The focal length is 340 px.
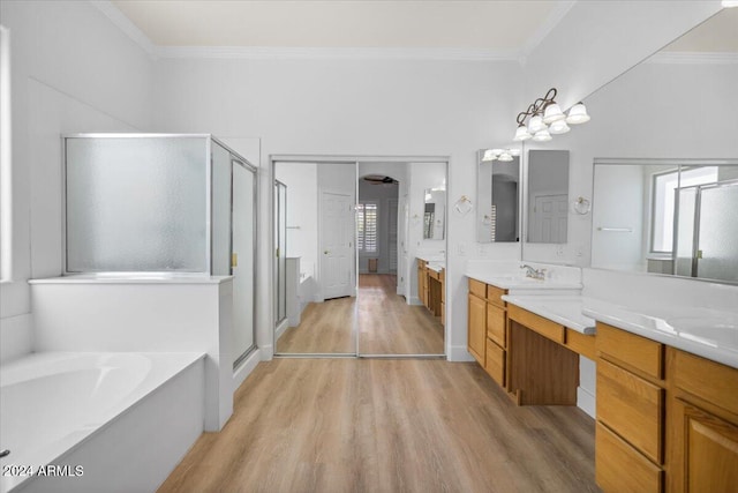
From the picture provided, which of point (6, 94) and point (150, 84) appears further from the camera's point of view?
point (150, 84)

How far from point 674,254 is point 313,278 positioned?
14.3 feet

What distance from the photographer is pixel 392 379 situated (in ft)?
9.60

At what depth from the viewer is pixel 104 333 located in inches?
83.3

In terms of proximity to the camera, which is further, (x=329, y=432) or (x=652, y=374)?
(x=329, y=432)

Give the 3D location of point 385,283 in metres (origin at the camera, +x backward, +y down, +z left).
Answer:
(-6.76, 0.73, -0.33)

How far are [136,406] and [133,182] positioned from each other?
5.08 feet

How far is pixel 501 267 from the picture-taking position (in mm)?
3420

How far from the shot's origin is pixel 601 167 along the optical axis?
2184 millimetres

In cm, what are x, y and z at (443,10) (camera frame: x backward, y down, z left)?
(-276, -191, -60)

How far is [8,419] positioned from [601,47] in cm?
404

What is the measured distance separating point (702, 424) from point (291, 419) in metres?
2.06

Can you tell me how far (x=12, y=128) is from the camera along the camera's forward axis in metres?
1.96

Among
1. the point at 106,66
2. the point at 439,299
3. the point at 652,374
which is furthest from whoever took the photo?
the point at 439,299

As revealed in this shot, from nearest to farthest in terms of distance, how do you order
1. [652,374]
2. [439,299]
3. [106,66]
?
[652,374] < [106,66] < [439,299]

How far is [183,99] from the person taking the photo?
132 inches

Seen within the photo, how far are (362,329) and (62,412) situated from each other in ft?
9.58

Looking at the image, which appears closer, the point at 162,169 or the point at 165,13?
the point at 162,169

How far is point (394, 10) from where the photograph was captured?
275cm

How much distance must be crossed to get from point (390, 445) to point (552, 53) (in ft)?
10.8

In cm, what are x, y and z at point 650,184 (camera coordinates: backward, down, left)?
(-181, -33, -150)

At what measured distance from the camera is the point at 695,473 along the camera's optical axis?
103cm

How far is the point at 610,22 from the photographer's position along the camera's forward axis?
2256mm
